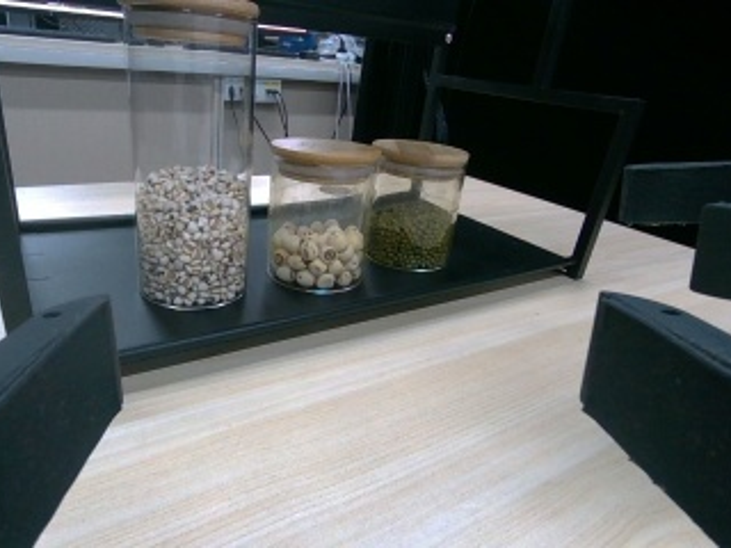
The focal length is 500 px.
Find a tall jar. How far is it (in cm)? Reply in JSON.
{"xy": [190, 37], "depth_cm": 25.6}
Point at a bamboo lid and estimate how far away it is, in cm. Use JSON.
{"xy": [412, 154], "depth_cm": 38.3}
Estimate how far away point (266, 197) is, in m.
0.614
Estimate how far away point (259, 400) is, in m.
0.252
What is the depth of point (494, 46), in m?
1.255
